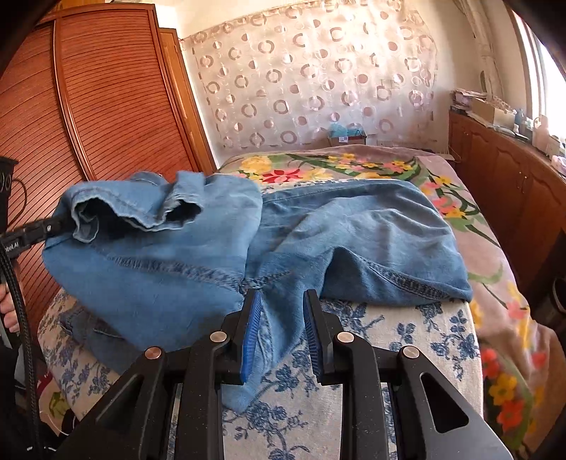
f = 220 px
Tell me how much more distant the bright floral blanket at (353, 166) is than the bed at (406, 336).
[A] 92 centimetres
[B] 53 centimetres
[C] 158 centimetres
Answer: [A]
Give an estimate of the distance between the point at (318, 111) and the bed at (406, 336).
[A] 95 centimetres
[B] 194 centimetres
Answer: [B]
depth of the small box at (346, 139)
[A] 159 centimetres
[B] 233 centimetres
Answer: [A]
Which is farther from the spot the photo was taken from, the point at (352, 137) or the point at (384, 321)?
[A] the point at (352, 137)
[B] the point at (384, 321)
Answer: [A]
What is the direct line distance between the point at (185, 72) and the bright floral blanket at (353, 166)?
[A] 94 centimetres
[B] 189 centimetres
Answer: [B]
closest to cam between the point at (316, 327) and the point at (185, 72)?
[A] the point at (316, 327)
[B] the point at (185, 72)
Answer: [A]
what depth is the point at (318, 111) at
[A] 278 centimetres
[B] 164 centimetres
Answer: [B]
